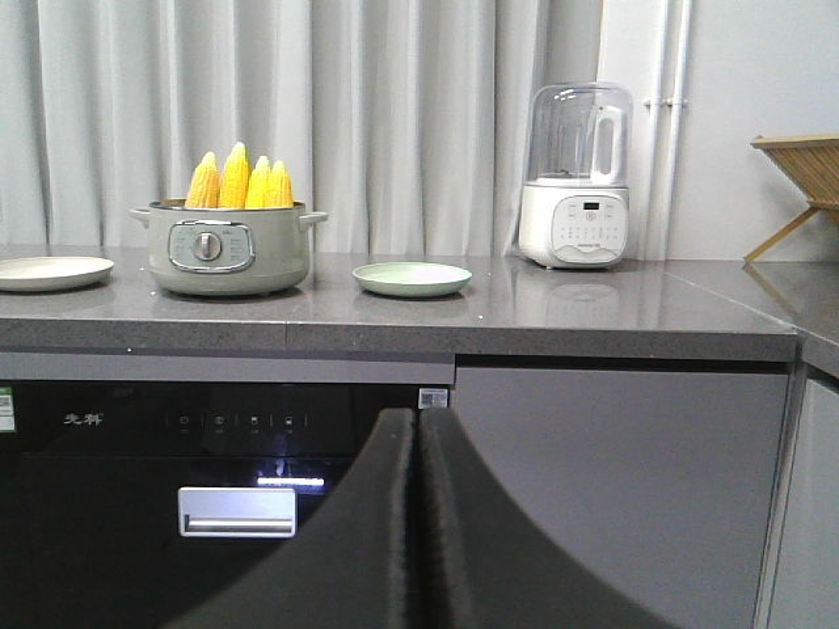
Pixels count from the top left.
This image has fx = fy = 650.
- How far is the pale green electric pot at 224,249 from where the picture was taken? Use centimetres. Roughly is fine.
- 92 centimetres.
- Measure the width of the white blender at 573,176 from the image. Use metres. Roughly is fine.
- 0.21 metres.
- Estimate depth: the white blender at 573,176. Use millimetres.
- 1330 millimetres.
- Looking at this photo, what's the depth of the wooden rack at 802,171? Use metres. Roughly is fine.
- 1.33 metres.
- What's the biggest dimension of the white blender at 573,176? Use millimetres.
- 361 millimetres.
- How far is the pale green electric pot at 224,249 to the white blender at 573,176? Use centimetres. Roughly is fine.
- 74 centimetres.
